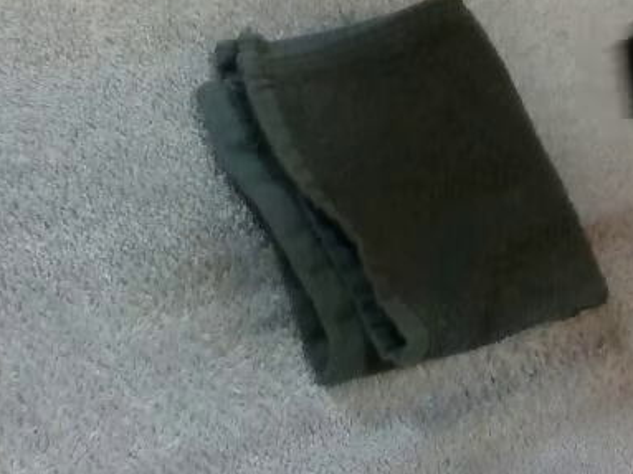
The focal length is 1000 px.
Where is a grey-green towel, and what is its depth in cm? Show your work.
Location: (379, 144)
Edge pixels: (327, 31), (469, 348)
Span in pixels = √((469 − 327)² + (348 − 31)²) = 347 px
True span ≈ 13.4 cm
Distance from the camera = focal length × true span / span in pixels = 1000 × 13.4 / 347 = 38.6 cm
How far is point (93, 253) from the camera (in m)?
0.32
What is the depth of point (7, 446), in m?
0.28
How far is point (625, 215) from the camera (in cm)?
46.0
